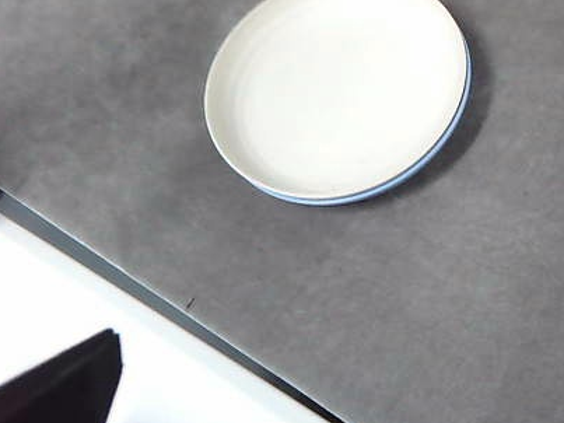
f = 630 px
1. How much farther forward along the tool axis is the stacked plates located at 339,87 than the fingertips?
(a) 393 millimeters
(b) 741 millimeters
a
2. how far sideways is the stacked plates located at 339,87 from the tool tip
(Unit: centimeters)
left 1.1 centimeters
